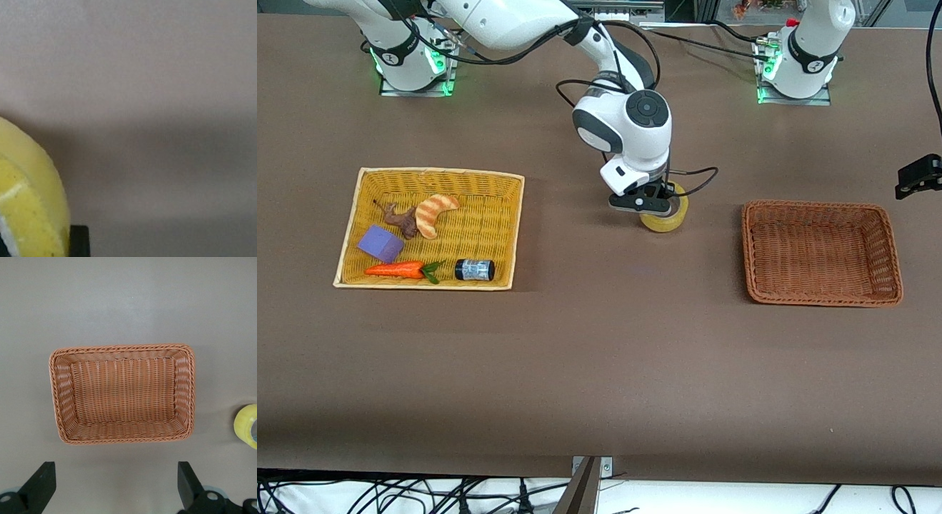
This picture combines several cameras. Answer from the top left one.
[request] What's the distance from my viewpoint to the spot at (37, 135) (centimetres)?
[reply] 19.8 centimetres
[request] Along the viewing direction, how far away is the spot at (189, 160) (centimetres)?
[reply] 20.7 centimetres
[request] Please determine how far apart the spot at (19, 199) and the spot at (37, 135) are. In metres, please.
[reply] 0.077 metres
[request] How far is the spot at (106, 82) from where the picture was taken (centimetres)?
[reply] 19.7 centimetres
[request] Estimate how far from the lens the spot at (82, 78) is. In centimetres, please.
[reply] 19.6 centimetres
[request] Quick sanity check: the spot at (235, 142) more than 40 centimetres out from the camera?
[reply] No
